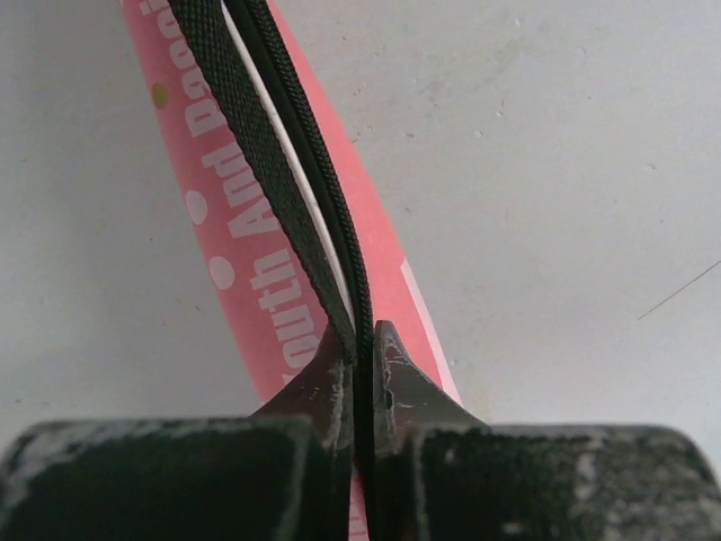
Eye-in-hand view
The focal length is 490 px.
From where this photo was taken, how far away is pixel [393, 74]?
Roughly 228 millimetres

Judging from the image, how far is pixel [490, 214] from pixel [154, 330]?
Roughly 182 millimetres

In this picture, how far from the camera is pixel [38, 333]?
Roughly 258 millimetres

